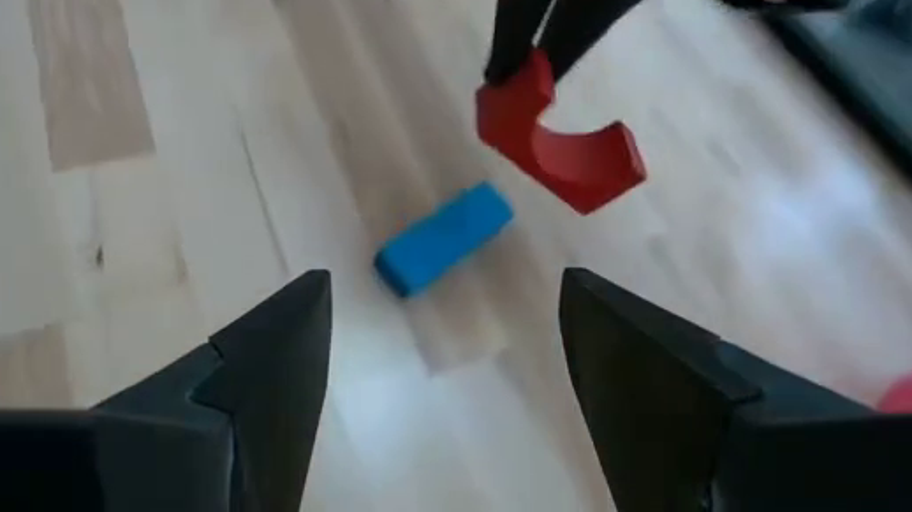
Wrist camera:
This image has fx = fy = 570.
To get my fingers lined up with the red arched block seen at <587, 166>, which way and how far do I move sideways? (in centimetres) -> right 6.8 cm
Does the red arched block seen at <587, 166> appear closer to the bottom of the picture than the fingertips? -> no
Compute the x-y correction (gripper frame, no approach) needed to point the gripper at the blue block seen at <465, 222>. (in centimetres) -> right 2.7 cm; down 5.7 cm
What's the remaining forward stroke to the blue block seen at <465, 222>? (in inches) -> 6.6 in
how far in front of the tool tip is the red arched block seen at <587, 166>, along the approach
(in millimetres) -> 121 mm
